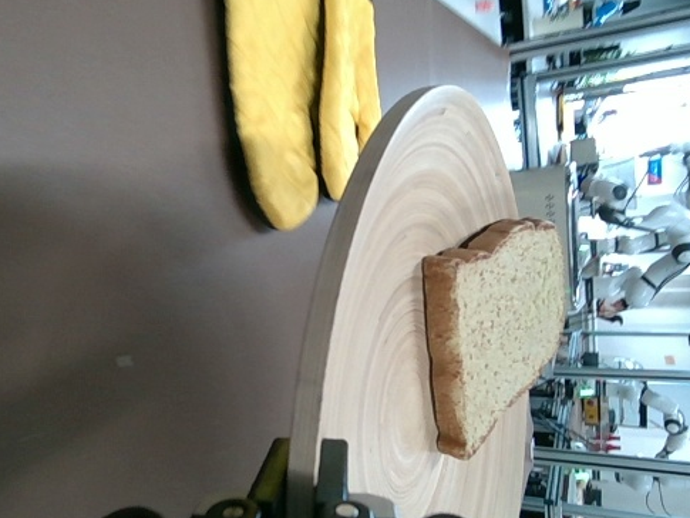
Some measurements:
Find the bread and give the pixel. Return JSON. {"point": [500, 329]}
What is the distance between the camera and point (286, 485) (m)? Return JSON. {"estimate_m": 0.137}
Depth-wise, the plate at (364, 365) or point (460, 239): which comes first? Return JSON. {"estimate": "plate at (364, 365)"}
